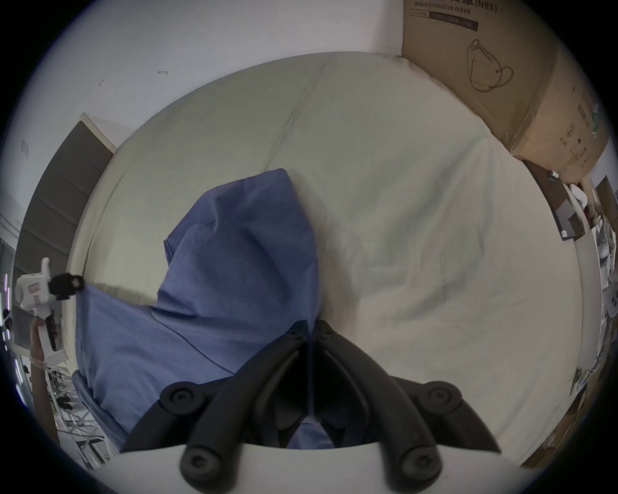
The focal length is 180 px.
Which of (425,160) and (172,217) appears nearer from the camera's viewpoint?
(425,160)

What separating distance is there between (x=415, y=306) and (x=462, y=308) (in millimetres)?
44

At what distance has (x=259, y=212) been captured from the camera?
0.510ft

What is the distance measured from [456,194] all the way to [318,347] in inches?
7.15

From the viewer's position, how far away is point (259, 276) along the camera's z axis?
13.9 centimetres

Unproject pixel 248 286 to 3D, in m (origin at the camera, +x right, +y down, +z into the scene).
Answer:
(-0.048, 0.031, 0.138)

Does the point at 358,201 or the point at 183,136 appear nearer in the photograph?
the point at 358,201

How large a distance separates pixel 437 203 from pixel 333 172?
101 mm

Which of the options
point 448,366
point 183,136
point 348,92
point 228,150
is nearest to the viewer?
point 448,366

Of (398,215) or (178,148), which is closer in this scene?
(398,215)

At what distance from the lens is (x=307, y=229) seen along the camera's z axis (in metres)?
0.142

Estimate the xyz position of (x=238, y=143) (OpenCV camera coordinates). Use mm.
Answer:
(-94, -138, 206)

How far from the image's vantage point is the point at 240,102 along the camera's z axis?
26.9cm

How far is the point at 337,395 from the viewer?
63mm

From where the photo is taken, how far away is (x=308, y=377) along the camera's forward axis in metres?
0.083

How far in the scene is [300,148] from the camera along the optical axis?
0.181 meters

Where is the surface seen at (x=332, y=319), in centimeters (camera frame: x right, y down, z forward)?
(1.6, 4.9, 11.8)

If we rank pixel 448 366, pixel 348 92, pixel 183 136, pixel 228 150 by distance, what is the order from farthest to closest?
pixel 183 136 > pixel 348 92 > pixel 228 150 > pixel 448 366

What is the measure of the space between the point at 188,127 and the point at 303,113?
26.5 cm

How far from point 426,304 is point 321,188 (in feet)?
0.417

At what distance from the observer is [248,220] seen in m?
0.156

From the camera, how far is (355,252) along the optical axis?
132 millimetres

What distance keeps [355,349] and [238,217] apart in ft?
0.466
